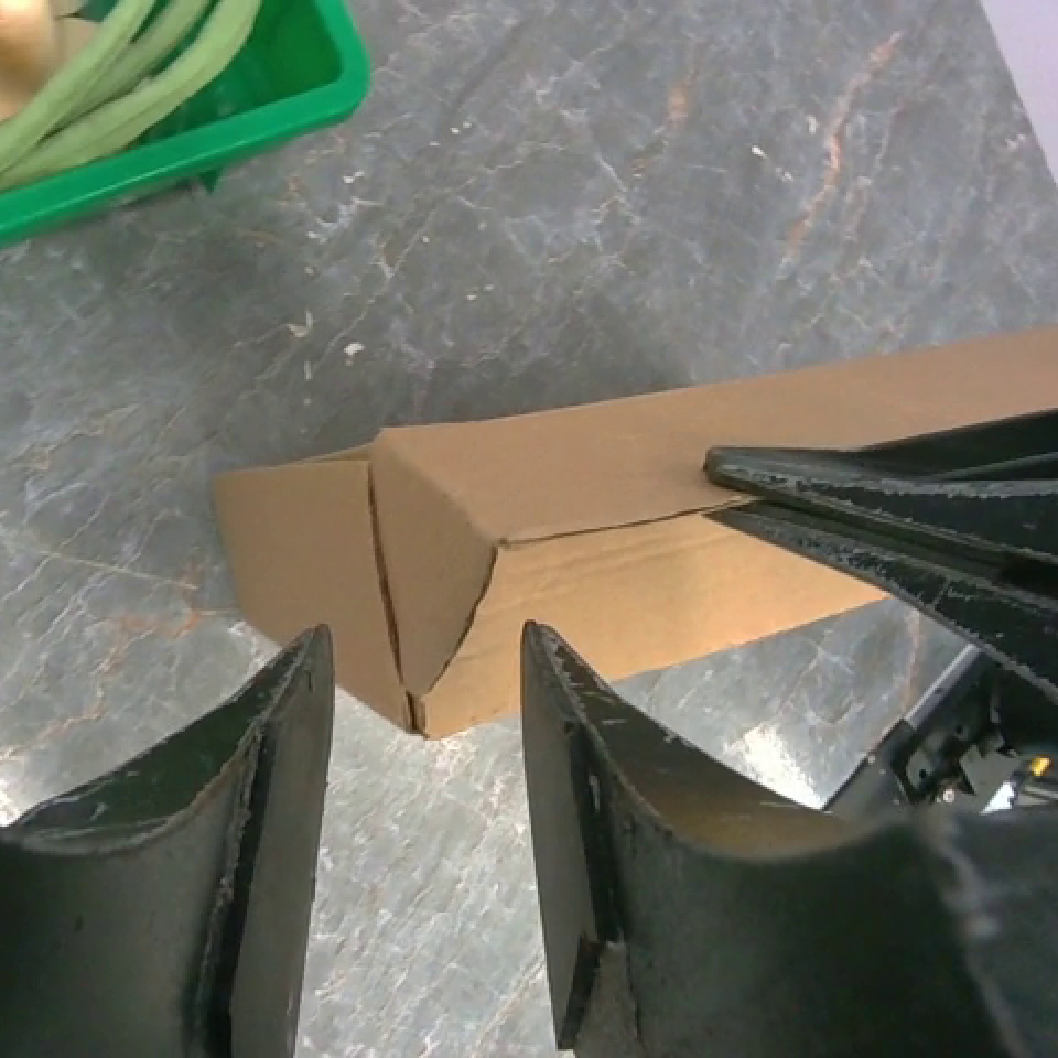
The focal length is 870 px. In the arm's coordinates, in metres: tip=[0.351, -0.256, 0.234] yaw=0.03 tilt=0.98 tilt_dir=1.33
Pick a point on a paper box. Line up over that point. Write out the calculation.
Paper box: pixel (426, 541)
Going straight down, the gripper lands at: (225, 609)
Error right in the picture ≈ 0.009 m
Error up in the picture ≈ 0.019 m
Picture right, in the arm's axes = (cos(yaw), sin(yaw)) = (cos(0.03), sin(0.03)) = (1.000, 0.030)
Picture up, in the arm's axes = (-sin(yaw), cos(yaw)) = (-0.030, 1.000)
Move = error right * picture right + error up * picture up = 0.009 * (1.000, 0.030) + 0.019 * (-0.030, 1.000) = (0.008, 0.019) m
Goal = tip + move = (0.351, -0.256) + (0.008, 0.019) = (0.359, -0.237) m
Length of the move = sqrt(0.008^2 + 0.019^2) = 0.021 m
Lined up already (within 0.02 m)? 0.021 >= 0.02, so no
